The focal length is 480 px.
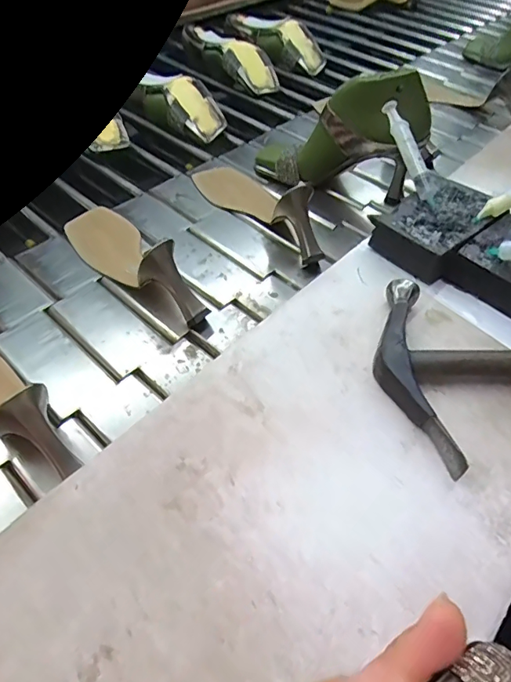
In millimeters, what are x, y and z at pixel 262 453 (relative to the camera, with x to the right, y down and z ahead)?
(5, 78, 331)

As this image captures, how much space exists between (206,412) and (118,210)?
363 millimetres

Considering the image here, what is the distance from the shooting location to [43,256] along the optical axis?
539 mm

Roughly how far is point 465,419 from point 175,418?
0.21m

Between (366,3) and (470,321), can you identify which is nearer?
(470,321)

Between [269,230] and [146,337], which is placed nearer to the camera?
[146,337]

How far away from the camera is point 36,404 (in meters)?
0.35

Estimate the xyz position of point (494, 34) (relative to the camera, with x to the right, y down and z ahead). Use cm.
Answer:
(55.9, -71.4, 111.8)

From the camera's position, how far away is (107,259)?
530mm

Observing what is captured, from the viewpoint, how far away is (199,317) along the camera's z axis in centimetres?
46.8

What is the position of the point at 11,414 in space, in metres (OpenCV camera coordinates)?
(-0.173, 0.052, 0.339)

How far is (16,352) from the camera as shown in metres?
0.45

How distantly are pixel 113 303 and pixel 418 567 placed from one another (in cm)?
36.7

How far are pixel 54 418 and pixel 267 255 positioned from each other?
293 mm

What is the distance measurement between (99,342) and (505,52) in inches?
39.22

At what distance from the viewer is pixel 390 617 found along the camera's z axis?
0.901 ft

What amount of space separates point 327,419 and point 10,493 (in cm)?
24.5

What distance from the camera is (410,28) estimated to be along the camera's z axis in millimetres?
1181

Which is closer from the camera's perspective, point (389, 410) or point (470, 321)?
point (389, 410)

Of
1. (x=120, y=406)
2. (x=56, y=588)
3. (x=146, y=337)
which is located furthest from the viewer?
(x=146, y=337)

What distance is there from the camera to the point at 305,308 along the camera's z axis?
42.4cm

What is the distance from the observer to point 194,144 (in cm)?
71.5

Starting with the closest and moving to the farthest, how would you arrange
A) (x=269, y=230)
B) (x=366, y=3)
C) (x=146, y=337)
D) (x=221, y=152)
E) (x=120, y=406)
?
(x=120, y=406), (x=146, y=337), (x=269, y=230), (x=221, y=152), (x=366, y=3)
